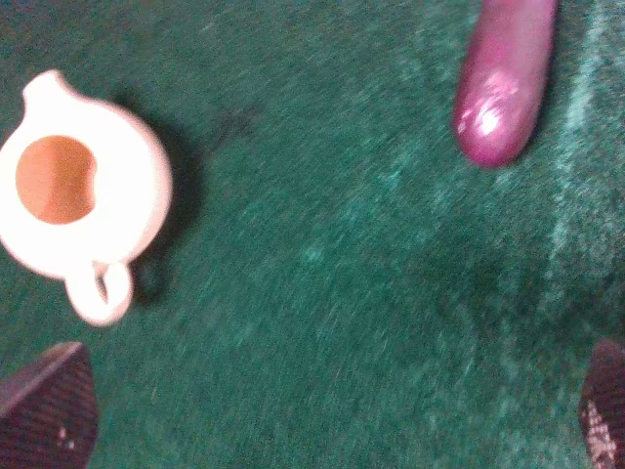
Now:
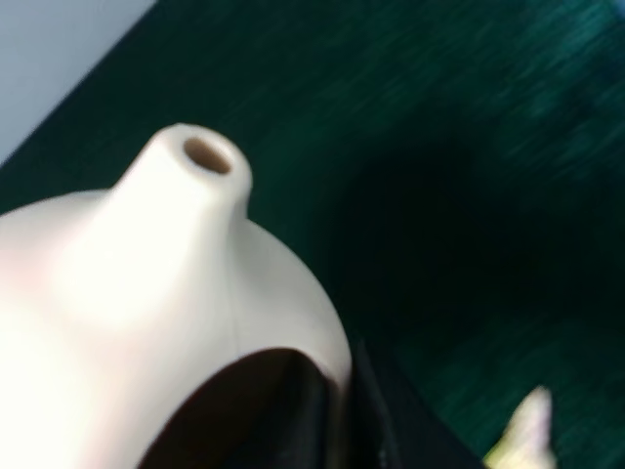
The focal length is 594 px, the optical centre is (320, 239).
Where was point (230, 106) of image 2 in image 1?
out of view
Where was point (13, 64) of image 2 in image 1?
out of view
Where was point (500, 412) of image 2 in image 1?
out of view
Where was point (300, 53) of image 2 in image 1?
out of view
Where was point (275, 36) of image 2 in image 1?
out of view
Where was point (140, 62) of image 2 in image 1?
out of view
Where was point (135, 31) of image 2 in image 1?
out of view
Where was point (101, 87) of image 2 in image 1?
out of view
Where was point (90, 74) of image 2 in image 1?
out of view
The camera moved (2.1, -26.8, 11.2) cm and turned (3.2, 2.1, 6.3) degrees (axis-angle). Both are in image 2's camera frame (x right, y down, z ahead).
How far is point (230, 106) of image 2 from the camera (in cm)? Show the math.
In image 1: out of view, so can't triangulate
Depth ≈ 27.4 cm
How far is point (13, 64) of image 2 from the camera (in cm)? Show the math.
In image 1: out of view, so can't triangulate
Depth ≈ 26.9 cm
